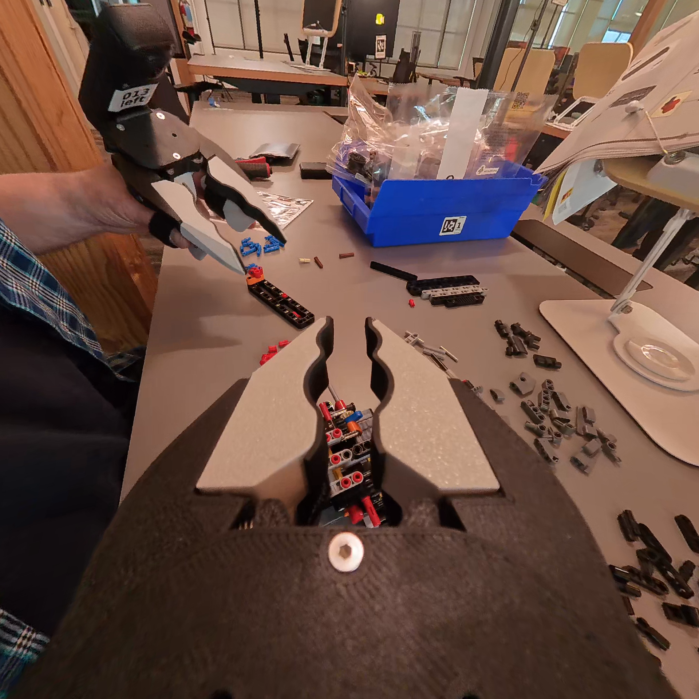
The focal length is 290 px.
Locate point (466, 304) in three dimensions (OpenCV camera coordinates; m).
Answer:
(0.151, -0.058, 0.378)

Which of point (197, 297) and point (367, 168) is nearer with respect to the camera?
point (197, 297)

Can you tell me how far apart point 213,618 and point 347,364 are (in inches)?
10.10

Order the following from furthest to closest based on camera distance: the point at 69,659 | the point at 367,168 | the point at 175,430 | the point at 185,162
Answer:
1. the point at 367,168
2. the point at 185,162
3. the point at 175,430
4. the point at 69,659

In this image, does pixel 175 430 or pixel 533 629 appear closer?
pixel 533 629

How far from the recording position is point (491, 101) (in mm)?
362

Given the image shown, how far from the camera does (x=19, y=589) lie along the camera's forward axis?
136mm

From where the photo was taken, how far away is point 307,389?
0.091 meters

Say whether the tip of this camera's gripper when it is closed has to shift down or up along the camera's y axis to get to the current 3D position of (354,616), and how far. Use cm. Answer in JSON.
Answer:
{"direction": "down", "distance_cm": 5.4}

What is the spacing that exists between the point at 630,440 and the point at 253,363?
13.73 inches

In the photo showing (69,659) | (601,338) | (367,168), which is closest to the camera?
(69,659)

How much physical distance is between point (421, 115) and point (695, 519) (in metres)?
0.470

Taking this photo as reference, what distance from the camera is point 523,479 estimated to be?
0.215 feet

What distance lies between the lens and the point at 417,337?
12.61 inches

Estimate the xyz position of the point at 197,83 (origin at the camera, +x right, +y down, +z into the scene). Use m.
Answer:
(-0.765, -1.340, 1.480)

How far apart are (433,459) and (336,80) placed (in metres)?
2.025

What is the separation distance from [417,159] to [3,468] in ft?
1.657

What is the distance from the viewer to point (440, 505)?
0.063 m

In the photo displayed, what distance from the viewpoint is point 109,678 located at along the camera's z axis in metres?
0.037

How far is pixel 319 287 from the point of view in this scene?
385 millimetres

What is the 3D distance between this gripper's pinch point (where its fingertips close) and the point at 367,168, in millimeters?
436

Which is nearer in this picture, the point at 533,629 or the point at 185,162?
the point at 533,629

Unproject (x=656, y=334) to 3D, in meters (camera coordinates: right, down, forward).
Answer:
(0.374, -0.018, 0.357)

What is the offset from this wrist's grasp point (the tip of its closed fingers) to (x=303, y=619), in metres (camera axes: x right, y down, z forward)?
(-0.007, 0.054, -0.110)

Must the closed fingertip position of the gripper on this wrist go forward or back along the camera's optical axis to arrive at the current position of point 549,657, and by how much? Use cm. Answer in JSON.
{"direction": "back", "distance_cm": 11.3}

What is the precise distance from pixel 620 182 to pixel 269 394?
387 millimetres

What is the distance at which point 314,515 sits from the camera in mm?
190
